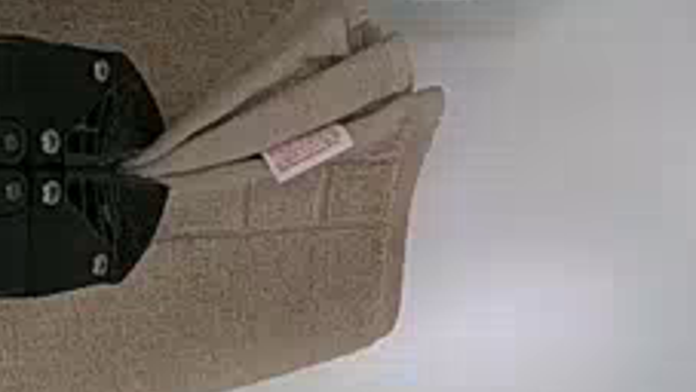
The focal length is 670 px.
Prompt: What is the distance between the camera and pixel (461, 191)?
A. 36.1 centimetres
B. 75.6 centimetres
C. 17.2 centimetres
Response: A.

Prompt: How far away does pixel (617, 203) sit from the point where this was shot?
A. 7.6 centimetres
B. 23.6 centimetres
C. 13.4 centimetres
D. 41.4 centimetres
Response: D.

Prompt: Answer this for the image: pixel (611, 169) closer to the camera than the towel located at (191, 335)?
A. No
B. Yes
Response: A.

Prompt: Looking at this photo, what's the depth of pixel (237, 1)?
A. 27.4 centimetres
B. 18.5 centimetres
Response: A.

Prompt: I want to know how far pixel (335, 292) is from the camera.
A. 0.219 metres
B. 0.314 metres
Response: B.

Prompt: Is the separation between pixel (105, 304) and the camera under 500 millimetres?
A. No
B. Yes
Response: B.

